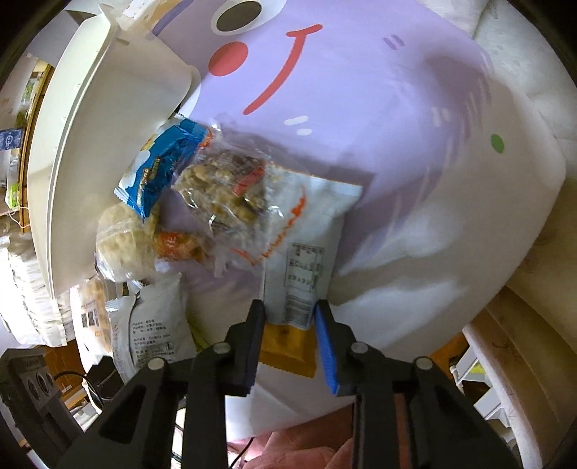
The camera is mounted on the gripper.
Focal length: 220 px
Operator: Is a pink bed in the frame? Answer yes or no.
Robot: no
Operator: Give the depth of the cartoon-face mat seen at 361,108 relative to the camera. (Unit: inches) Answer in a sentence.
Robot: The cartoon-face mat seen at 361,108 is at a depth of 4.2 inches.
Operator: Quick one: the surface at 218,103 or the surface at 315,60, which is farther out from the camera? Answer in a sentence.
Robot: Comparing how far the surface at 315,60 and the surface at 218,103 are from the camera, the farther is the surface at 218,103.
